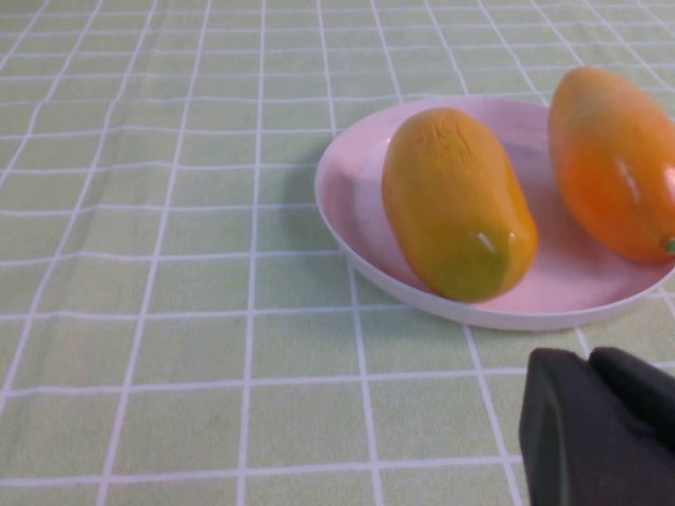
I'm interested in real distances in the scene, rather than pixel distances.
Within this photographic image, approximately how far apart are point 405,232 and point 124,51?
308mm

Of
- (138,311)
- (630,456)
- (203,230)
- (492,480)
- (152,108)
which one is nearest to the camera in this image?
(630,456)

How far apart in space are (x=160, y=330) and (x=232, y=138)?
0.155 m

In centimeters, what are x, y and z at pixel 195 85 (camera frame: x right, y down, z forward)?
(-9.4, -12.4, 43.7)

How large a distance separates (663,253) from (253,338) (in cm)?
18.1

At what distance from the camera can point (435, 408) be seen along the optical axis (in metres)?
0.248

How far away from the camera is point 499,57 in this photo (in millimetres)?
470

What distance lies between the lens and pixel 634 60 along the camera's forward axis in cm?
46.7

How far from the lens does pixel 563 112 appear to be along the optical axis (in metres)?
0.320

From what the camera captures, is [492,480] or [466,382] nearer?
[492,480]

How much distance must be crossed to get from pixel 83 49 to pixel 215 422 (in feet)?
1.147

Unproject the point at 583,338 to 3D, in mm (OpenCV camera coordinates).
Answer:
(106, 30, 273)

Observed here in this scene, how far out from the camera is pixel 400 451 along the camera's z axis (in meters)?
0.235

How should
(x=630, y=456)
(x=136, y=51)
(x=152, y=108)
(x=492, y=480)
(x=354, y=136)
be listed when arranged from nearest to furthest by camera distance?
(x=630, y=456), (x=492, y=480), (x=354, y=136), (x=152, y=108), (x=136, y=51)

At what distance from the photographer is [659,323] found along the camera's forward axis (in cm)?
28.1

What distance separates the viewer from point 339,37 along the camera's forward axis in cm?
49.4

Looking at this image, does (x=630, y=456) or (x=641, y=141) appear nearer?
(x=630, y=456)

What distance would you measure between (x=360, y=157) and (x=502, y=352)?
0.147 metres

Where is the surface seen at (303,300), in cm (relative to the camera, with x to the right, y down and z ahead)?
(-1.4, 1.5, 29.0)

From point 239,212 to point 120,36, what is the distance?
24.3cm

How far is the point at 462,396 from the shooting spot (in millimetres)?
252

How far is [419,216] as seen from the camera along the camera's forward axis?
26.5cm

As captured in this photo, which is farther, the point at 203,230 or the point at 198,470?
the point at 203,230
